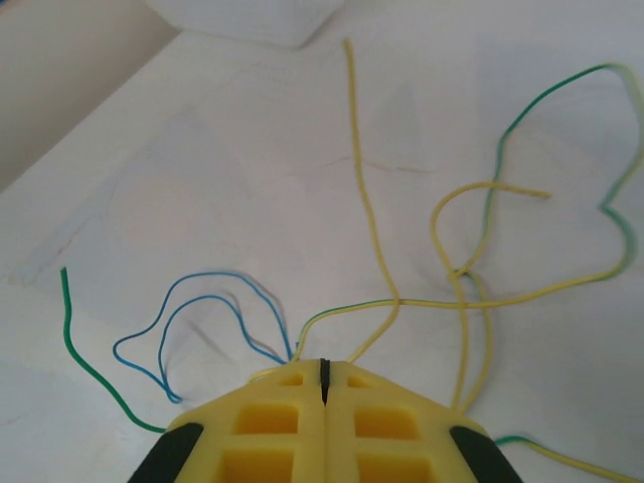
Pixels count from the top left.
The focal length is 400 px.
(1) Depth difference? the spot at (158, 103) vs. the spot at (418, 73). (Unit: m)
Solution: Around 0.137 m.
(2) Depth difference? the spot at (257, 66) vs. the spot at (121, 463). (Unit: m)
Solution: Around 0.198 m.
(3) Depth difference? the spot at (184, 128) vs. the spot at (179, 343). (Unit: m)
Solution: Around 0.149 m.
(4) What is the distance between the spot at (184, 128) and the spot at (415, 346), measured point to point in m?
Solution: Around 0.337 m.
(5) What is the distance between the camera and the spot at (415, 346) in m?
Solution: Around 0.217 m.
(6) Could you work out the distance between the spot at (179, 343) and the spot at (257, 66) in m?
Solution: Around 0.313 m.
